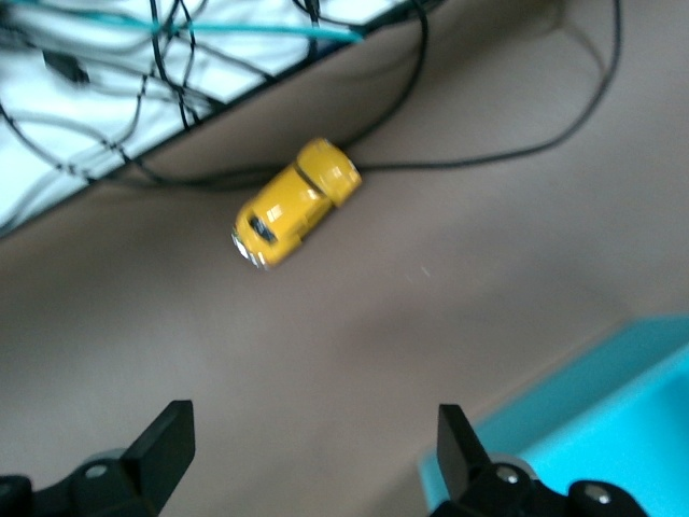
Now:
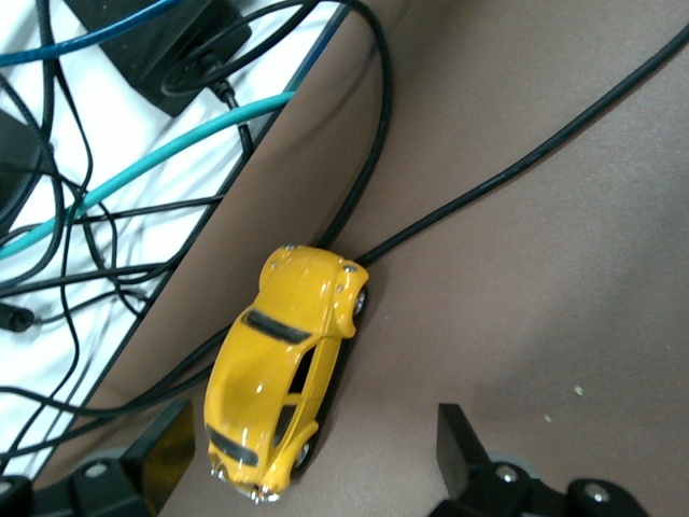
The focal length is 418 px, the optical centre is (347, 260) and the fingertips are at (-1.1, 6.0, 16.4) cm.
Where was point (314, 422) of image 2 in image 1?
[300, 240]
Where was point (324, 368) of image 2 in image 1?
[321, 215]
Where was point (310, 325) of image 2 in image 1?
[327, 190]
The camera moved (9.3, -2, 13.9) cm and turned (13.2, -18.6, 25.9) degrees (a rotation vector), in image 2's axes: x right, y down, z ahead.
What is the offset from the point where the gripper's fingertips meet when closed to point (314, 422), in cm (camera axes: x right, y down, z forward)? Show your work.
Match in image 1: (300, 240)
Lens distortion: small
Corrected for the turn = (300, 240) rotated by (-13.2, 18.6, -25.9) degrees = (452, 327)
Disparity in x = 452 - 314 = 138 px
Pixels from centre = 452 - 347 = 105 px
Depth = (focal length * move right - pixels from centre * move ahead) / disparity = (418 * 9.3 - 105 * 13.9) / 138 = (3887.4 - 1459.5) / 138 = 2427.9 / 138 = 17.6 cm
Right of the camera = (x - centre x) * depth / focal length = (314 - 347) * 17.6 / 418 = -1.4 cm
Down from the camera = (y - centre y) * depth / focal length = (422 - 260) * 17.6 / 418 = 6.8 cm
From the fingertips = (right, down, depth) - fingertips = (-1.4, 6.8, 17.6) - (-1.1, 6.0, 16.4) = (-0.3, 0.8, 1.2) cm
Would closing now pinch that exact spot? maybe
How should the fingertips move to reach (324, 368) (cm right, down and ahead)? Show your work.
Match in image 1: (321, 215)
Lens distortion: small
Corrected for the turn = (321, 215) rotated by (-13.2, 18.6, -25.9) degrees = (460, 294)
Disparity in x = 460 - 324 = 136 px
Pixels from centre = 460 - 347 = 113 px
Depth = (focal length * move right - pixels from centre * move ahead) / disparity = (418 * 9.3 - 113 * 13.9) / 136 = (3887.4 - 1570.7) / 136 = 2316.7 / 136 = 17.0 cm
Right of the camera = (x - centre x) * depth / focal length = (324 - 347) * 17.0 / 418 = -0.9 cm
Down from the camera = (y - centre y) * depth / focal length = (368 - 260) * 17.0 / 418 = 4.4 cm
From the fingertips = (right, down, depth) - fingertips = (-0.9, 4.4, 17.0) - (-1.1, 6.0, 16.4) = (0.2, -1.6, 0.6) cm
Would closing now pinch that exact spot? maybe
